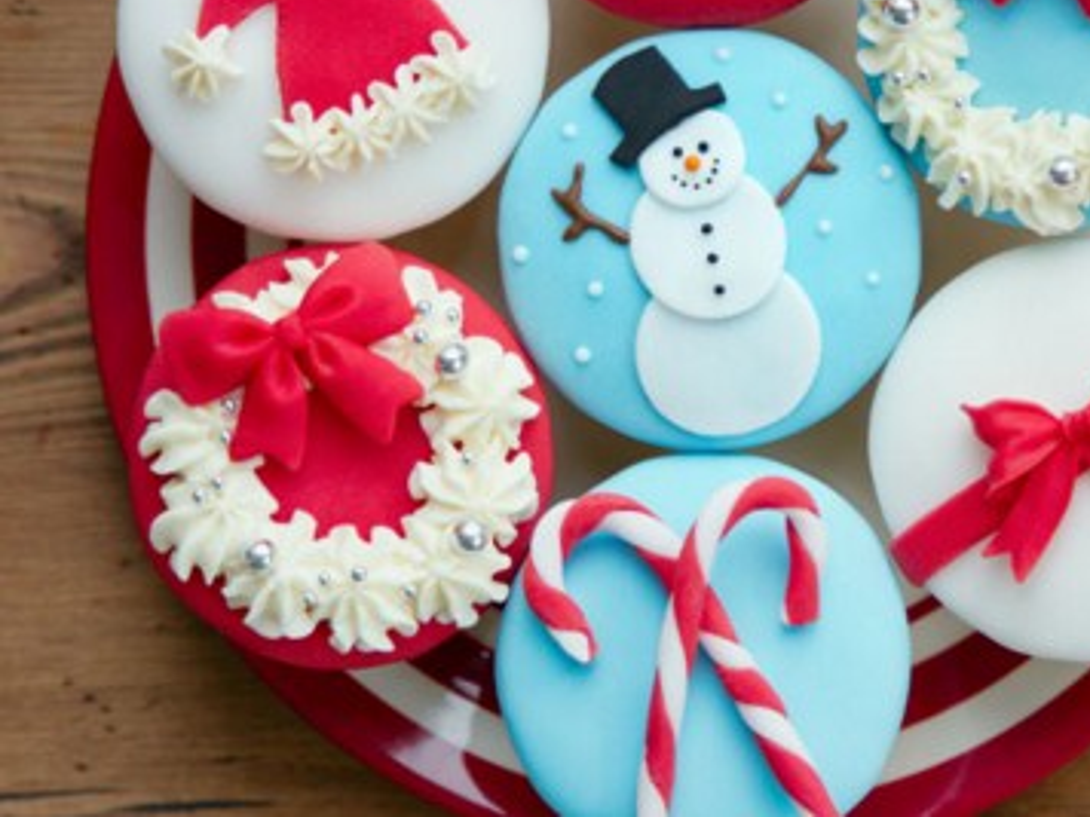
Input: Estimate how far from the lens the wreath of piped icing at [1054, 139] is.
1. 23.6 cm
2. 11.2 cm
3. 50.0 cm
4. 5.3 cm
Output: 3
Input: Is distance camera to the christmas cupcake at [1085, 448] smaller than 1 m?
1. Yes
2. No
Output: 1
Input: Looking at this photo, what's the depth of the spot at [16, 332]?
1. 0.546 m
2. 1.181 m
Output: 1
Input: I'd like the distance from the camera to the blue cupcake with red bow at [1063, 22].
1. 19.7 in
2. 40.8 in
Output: 1
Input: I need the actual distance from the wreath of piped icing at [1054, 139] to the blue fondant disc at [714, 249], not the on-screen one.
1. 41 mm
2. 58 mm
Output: 2
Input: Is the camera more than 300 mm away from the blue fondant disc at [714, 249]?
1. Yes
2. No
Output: 1
